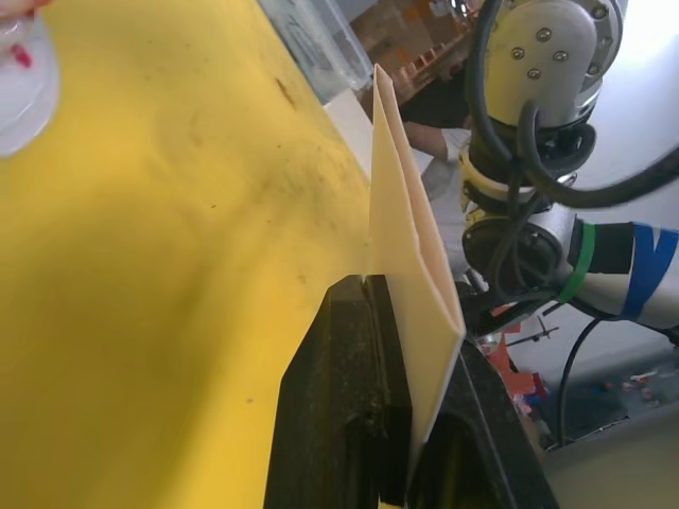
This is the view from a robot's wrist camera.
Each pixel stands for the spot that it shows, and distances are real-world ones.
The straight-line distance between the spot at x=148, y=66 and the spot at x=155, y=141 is 5.1 centimetres.
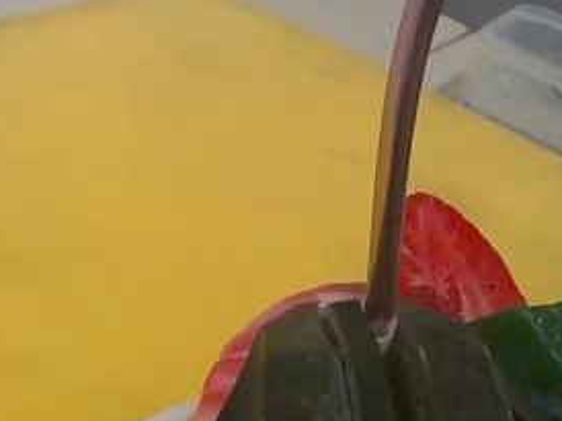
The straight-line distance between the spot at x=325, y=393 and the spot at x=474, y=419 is 1.3 centimetres.
